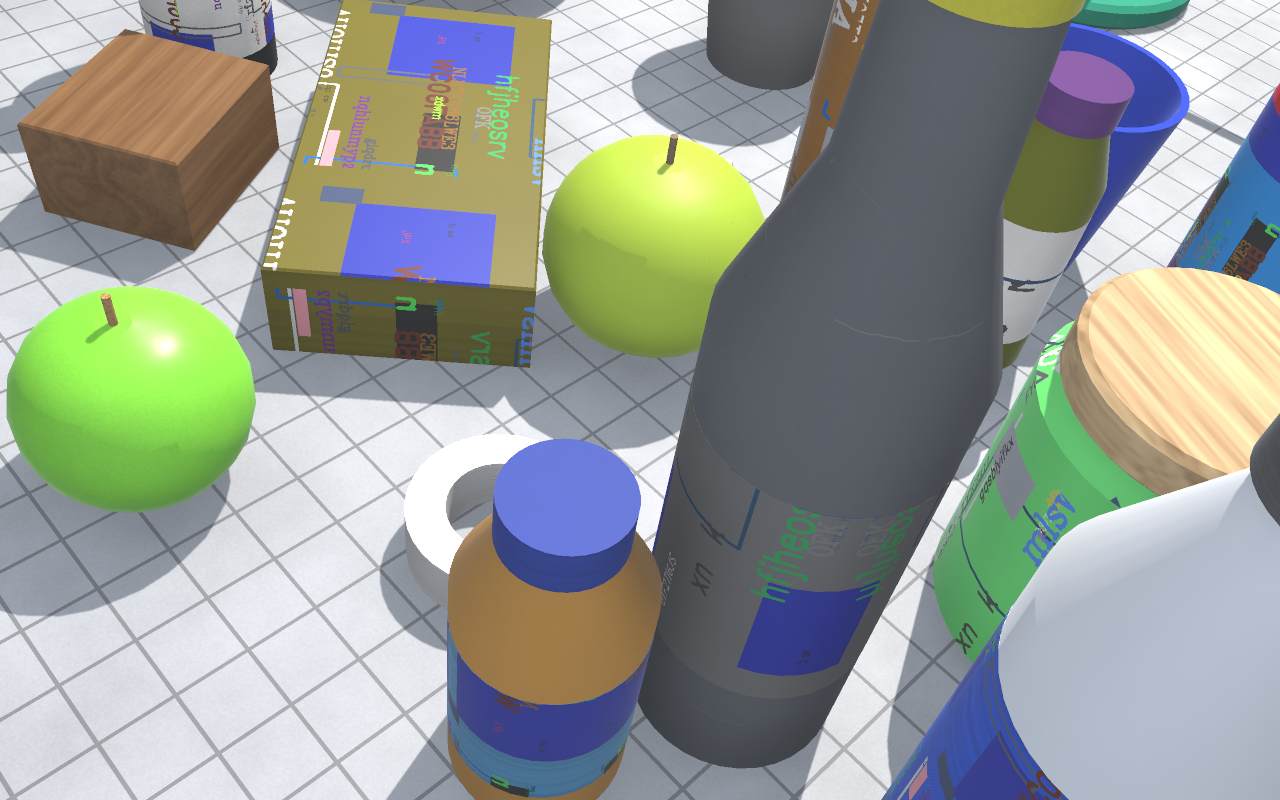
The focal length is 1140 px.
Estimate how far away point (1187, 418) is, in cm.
26.5
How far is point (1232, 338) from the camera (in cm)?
28.7
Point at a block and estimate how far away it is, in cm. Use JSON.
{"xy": [152, 138], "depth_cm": 39.9}
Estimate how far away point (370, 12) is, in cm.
47.5
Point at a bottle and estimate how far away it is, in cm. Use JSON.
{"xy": [549, 627], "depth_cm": 23.6}
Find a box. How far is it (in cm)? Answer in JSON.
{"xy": [416, 190], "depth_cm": 40.1}
